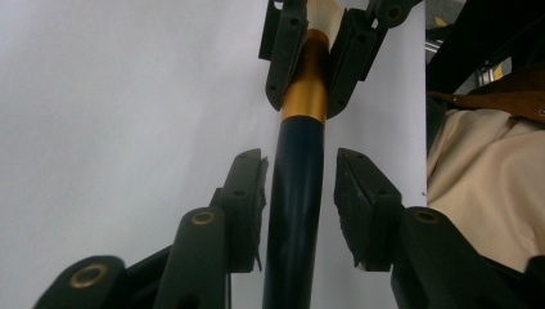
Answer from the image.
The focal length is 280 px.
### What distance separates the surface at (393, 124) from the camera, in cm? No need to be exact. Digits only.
19

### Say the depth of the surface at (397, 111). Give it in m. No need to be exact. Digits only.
0.19

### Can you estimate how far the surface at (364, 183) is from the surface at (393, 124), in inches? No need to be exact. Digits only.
5

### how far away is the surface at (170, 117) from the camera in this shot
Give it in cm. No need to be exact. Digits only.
15

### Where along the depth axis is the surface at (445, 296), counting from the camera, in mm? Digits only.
48

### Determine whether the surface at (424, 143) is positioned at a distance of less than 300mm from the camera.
yes

